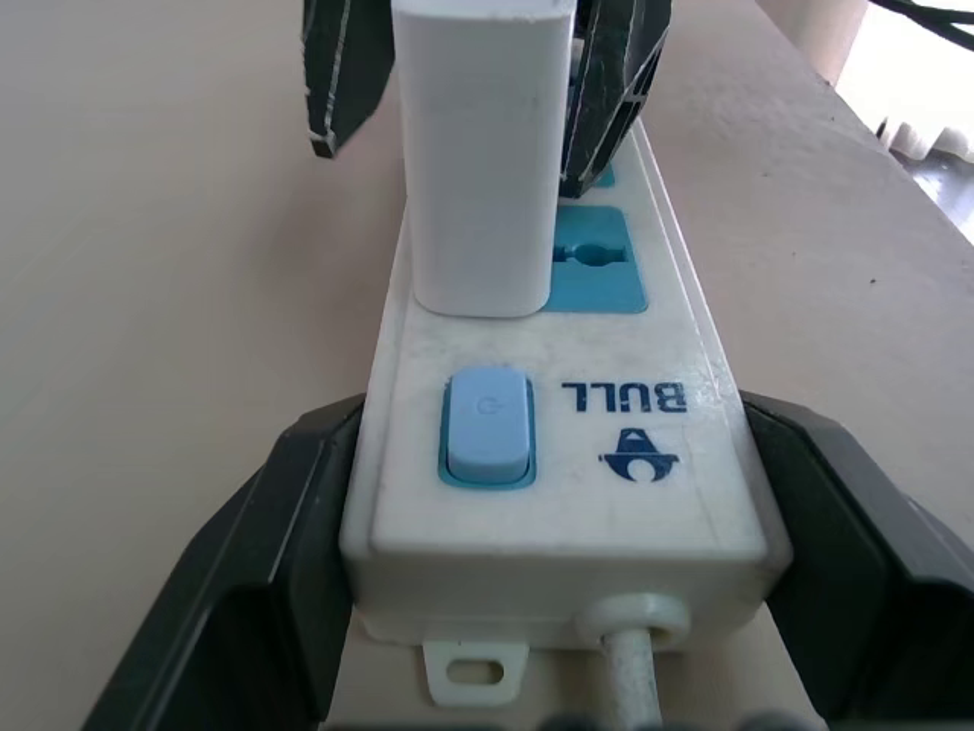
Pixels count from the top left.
How wide must the gripper open to fit around the blue switch seen at (487, 430)? Tell me briefly.
Probably around 1.2 cm.

Checking: how far is the power strip seen at (548, 440) from my camera right now? Tell me briefly.
Roughly 8.5 cm from the viewpoint.

How far is the blue switch seen at (487, 430) from me, looking through this camera? Answer in a sentence.
Its depth is about 8.2 cm.

how far between the blue switch seen at (487, 430) and the power strip seen at (548, 440)
Tell me briefly.
Around 0.9 cm.

